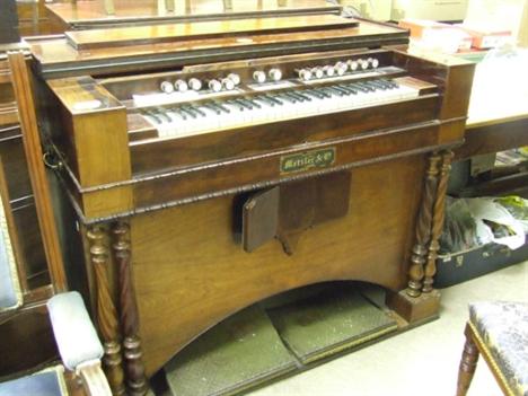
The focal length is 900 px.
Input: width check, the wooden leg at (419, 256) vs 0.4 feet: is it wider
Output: Nope
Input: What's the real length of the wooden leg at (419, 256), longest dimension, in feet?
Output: 1.9 feet
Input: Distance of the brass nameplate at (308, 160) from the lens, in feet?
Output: 8.2 feet
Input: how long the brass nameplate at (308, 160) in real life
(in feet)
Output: 0.5 feet
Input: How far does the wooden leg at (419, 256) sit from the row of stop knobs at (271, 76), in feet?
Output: 2.7 feet
